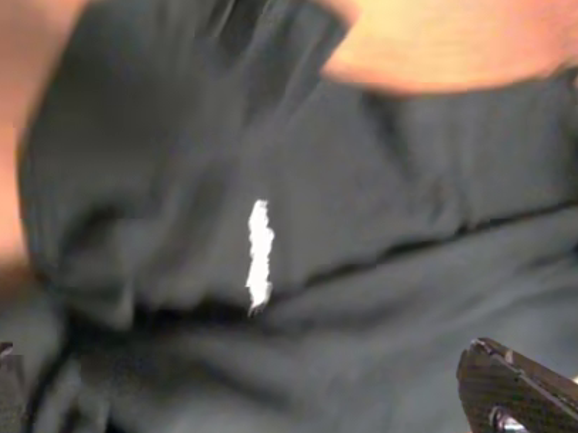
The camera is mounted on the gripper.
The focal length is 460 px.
gap fingertips the black cloth located at (426, 159):
0.313 meters
